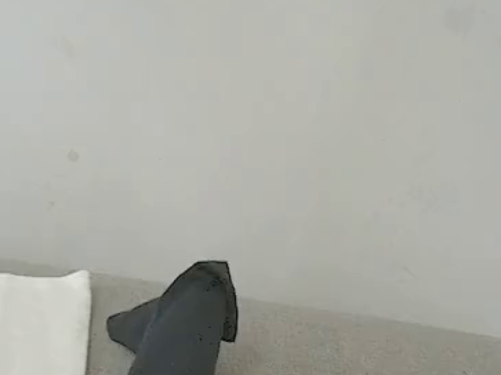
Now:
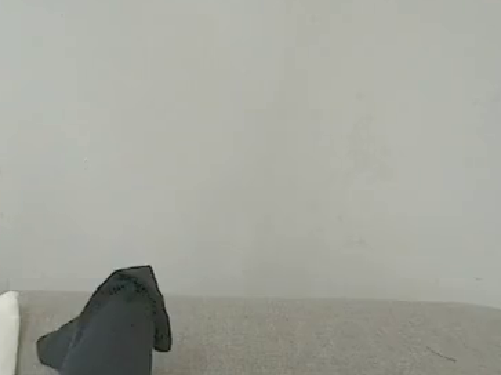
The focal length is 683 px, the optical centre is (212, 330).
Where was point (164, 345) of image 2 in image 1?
[231, 336]
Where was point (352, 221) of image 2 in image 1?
[400, 247]
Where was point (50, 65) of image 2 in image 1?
[140, 65]
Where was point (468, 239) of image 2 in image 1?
out of view
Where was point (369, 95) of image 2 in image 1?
[433, 131]
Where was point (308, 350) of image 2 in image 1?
[353, 360]
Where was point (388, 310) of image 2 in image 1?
[428, 334]
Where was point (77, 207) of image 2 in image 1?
[143, 200]
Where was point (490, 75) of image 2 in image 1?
out of view
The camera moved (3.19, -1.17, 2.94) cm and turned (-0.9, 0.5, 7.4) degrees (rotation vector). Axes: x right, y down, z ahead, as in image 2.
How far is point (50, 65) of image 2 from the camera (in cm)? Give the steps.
Same point in image 1: (140, 65)
Lens distortion: small
Corrected for the turn = (140, 65) rotated by (0.9, -0.5, -7.4) degrees = (99, 64)
Disparity in x = 99 − 50 = 49 px
Pixels from centre = 99 − 212 = -113 px
Depth = (focal length × move right − pixels from centre × move ahead) / disparity = (683 × 3.19 − (-113) × 2.94) / 49 = (2178.77 − (-332.22)) / 49 = 2510.99 / 49 = 51.2 cm
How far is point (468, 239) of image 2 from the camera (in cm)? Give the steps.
Same point in image 1: out of view, so can't triangulate
Depth ≈ 61.1 cm
